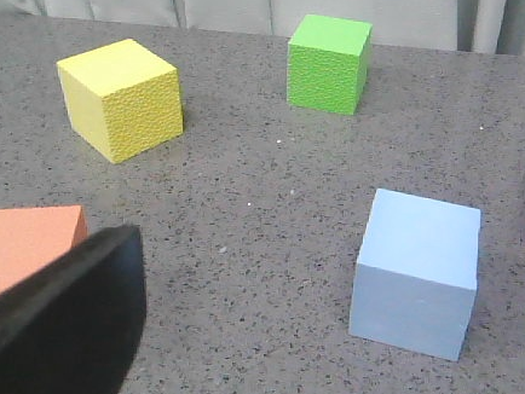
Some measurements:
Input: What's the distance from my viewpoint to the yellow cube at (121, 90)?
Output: 16.3 in.
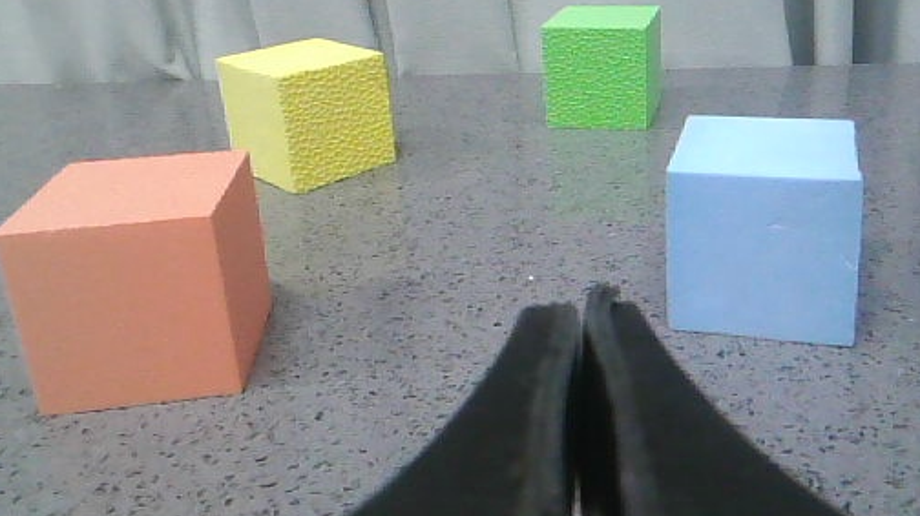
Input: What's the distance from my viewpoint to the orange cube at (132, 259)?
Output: 10.5 in.
